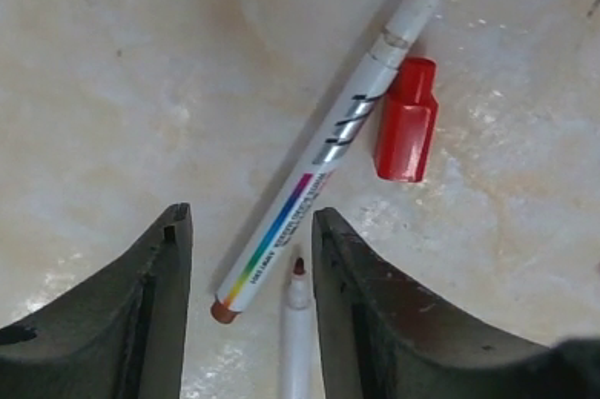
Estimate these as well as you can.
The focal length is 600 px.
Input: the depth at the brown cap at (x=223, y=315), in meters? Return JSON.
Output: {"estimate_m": 0.195}
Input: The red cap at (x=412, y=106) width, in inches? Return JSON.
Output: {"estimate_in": 0.5}
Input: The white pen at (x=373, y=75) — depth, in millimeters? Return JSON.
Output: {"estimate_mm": 159}
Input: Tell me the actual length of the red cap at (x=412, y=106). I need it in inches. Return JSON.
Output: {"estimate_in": 1.3}
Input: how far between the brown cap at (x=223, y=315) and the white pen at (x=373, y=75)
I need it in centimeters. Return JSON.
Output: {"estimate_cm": 9.2}
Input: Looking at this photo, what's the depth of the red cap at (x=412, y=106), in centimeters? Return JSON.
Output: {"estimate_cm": 16.0}
